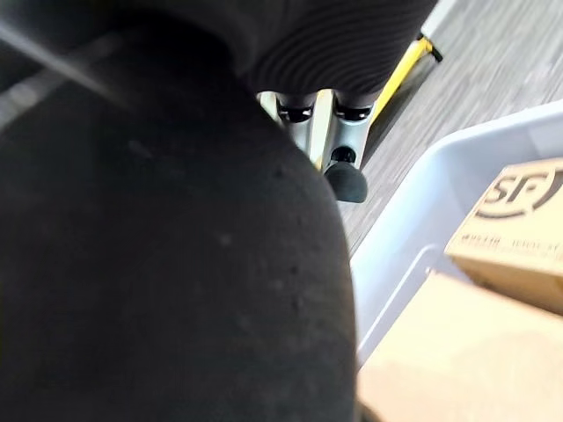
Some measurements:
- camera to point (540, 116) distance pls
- 24 centimeters
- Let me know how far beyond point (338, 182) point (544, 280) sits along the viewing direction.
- 10 centimeters
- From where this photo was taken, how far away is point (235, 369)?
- 4 centimeters
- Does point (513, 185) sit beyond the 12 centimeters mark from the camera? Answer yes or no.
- Yes
